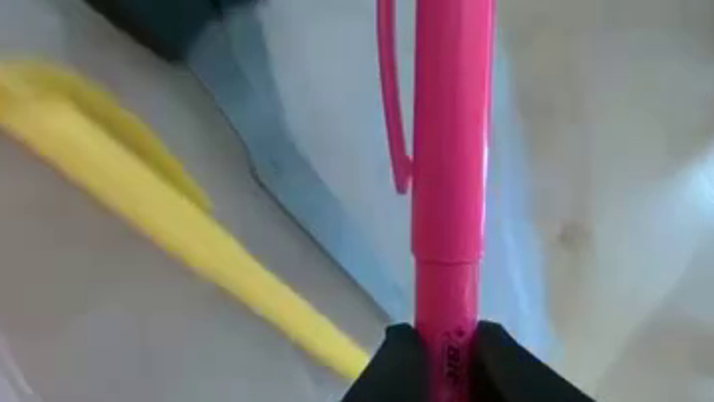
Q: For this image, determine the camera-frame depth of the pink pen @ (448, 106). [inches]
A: around 3.4 inches
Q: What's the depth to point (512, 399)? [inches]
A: around 2.9 inches
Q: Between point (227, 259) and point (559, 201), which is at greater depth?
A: point (559, 201)
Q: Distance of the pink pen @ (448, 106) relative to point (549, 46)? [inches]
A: around 6.0 inches
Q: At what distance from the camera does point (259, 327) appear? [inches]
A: around 6.2 inches
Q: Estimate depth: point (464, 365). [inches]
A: around 3.7 inches
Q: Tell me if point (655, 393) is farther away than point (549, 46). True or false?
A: true
